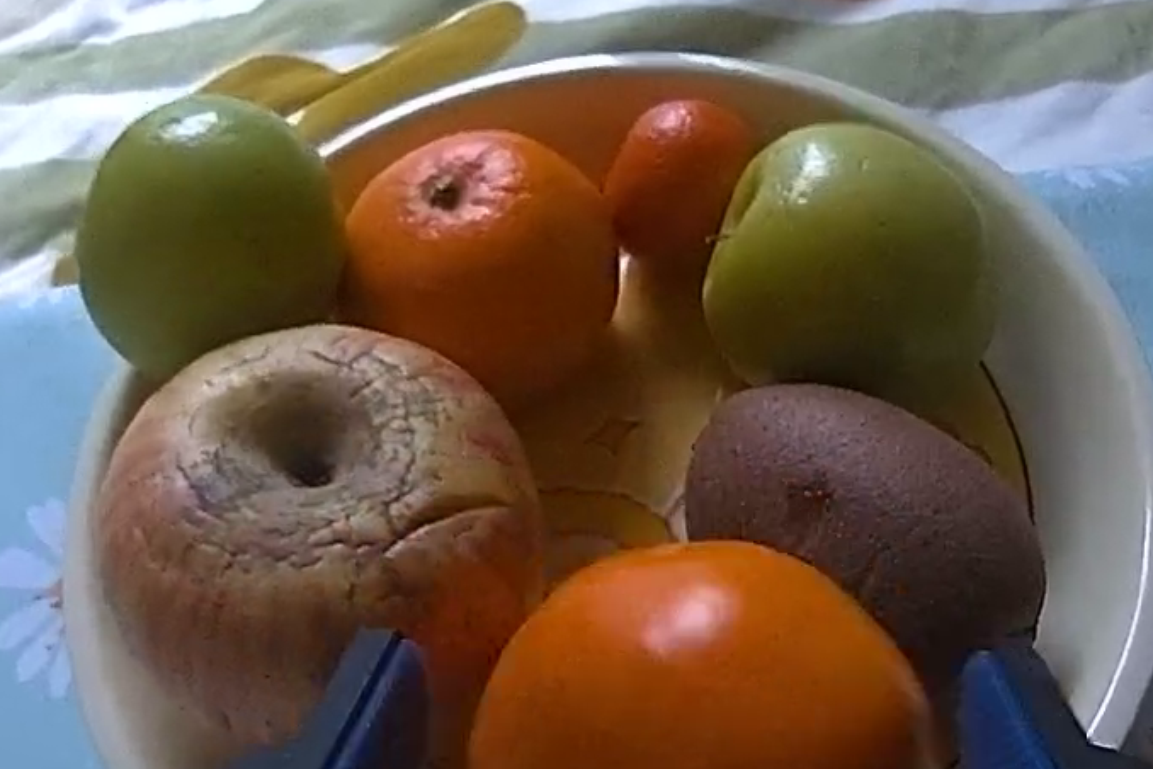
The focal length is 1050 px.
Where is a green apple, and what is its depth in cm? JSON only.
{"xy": [851, 278], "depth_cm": 17.6}
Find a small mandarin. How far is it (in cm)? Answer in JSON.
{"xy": [681, 176], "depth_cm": 21.0}
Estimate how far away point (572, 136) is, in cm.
23.5
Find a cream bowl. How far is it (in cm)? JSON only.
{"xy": [1114, 431], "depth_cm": 17.6}
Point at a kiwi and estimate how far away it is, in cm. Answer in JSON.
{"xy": [859, 516], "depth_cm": 15.2}
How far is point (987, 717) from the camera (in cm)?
10.5
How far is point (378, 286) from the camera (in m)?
0.184
